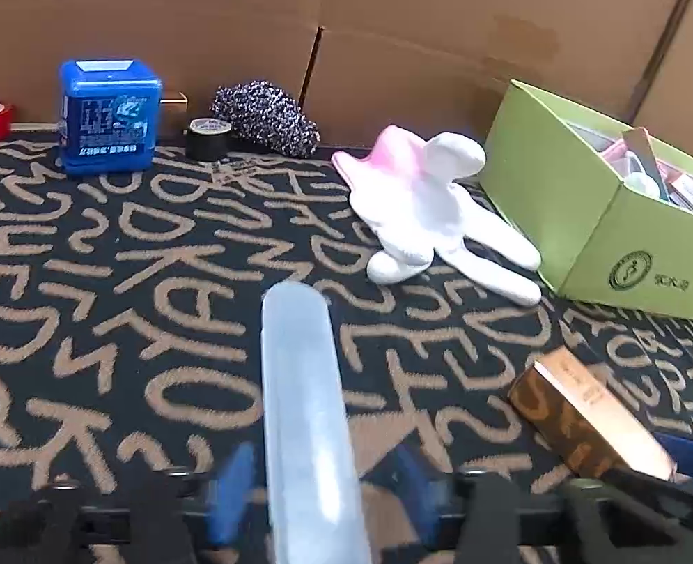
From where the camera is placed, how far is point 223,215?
0.273 m

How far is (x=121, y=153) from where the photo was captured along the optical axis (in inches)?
10.60

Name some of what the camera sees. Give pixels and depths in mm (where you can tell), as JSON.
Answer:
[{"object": "long translucent plastic case", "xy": [306, 410]}, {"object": "blue cube box", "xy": [108, 118], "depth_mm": 252}, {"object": "green box", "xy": [596, 216], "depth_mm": 279}, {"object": "carton", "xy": [588, 410], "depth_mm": 196}, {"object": "steel scrubber", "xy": [265, 118], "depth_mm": 337}]

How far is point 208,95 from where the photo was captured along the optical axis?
1.146ft

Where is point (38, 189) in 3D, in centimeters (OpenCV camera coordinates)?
(-16.8, -5.4, 24.6)

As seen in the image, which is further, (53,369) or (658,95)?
(658,95)

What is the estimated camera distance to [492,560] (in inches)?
2.64

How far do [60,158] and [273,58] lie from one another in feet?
0.537

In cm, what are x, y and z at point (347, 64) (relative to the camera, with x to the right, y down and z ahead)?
(0.2, -16.3, 36.4)

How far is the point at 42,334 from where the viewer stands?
17.4 centimetres

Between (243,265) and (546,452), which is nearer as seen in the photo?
(546,452)

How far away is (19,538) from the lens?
0.218ft

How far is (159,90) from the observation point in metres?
0.263

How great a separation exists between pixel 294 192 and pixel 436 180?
0.086 metres

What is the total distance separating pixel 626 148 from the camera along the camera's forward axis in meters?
0.388

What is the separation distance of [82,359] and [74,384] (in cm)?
1.3

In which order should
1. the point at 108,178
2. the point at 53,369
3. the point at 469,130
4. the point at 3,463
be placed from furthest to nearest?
the point at 469,130, the point at 108,178, the point at 53,369, the point at 3,463

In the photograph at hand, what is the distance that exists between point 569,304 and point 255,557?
25.2 centimetres
